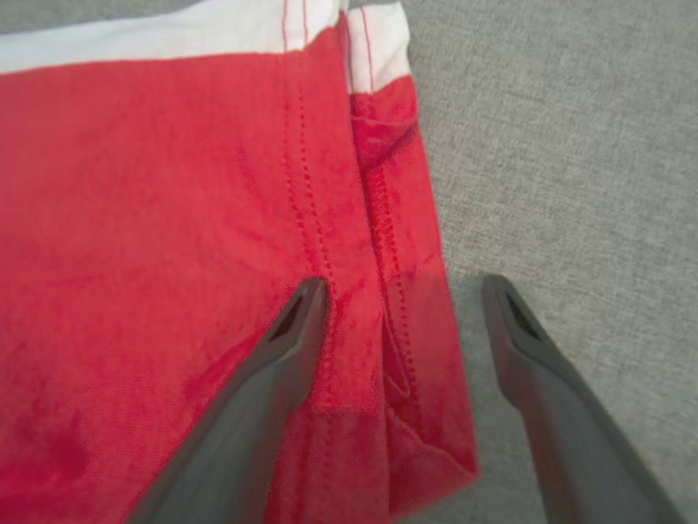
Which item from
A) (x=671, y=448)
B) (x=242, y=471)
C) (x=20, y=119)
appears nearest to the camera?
(x=242, y=471)

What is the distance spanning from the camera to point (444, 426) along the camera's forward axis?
0.320ft

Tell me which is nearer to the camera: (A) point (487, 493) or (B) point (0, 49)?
(A) point (487, 493)

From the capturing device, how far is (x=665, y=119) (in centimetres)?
10.2

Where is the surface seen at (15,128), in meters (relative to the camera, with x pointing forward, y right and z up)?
(0.127, -0.102, 0.041)

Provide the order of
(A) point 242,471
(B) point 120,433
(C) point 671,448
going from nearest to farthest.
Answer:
(A) point 242,471
(C) point 671,448
(B) point 120,433

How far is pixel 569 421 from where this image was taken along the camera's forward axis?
2.45 inches

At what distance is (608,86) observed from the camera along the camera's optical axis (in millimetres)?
107

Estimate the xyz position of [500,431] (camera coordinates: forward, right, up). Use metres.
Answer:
(0.094, 0.037, -0.042)

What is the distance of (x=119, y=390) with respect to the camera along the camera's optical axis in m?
0.109

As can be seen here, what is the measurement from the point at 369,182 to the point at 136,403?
0.085m

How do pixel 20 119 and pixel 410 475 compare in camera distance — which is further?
pixel 20 119

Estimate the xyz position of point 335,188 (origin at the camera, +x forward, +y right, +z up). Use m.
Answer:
(0.108, -0.003, 0.020)

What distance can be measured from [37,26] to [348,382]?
15.7cm

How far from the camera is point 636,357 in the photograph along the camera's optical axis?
91mm

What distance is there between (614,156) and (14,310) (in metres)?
0.172

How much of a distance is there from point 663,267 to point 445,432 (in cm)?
7.0

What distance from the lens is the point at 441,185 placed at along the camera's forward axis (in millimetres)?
106

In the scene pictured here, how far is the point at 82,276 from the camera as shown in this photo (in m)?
0.117

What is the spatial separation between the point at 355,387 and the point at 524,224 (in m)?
0.061

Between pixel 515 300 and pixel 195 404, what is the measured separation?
84 mm

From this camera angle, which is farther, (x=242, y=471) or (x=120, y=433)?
(x=120, y=433)

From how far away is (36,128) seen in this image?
126 mm
